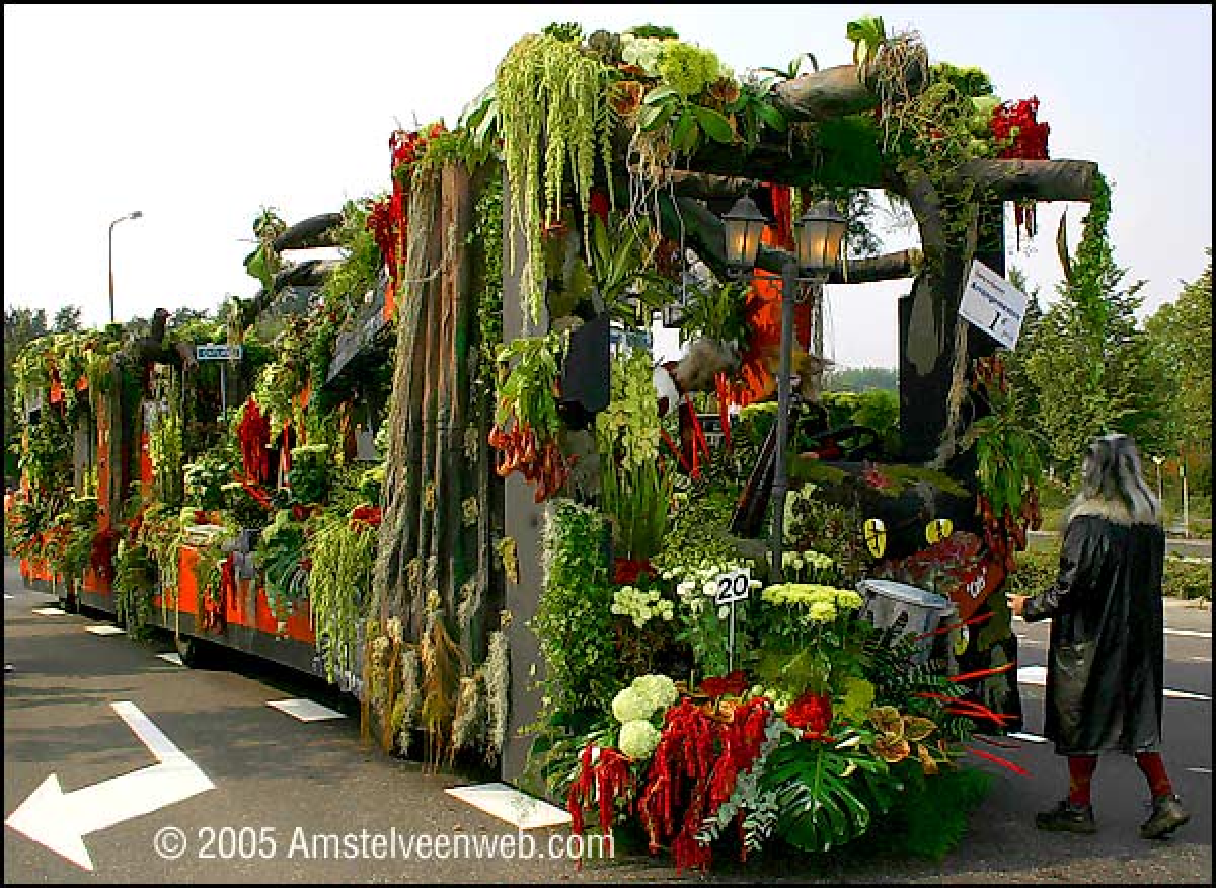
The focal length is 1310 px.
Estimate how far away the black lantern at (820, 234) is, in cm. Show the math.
Endpoints: (824, 198), (805, 277)
Actual size ≈ 41.3 cm
Size in the image = √((824 − 805)² + (277 − 198)²) = 81 px
Depth = focal length × actual size / size in the image = 1310 × 41.3 / 81 = 667.9 cm
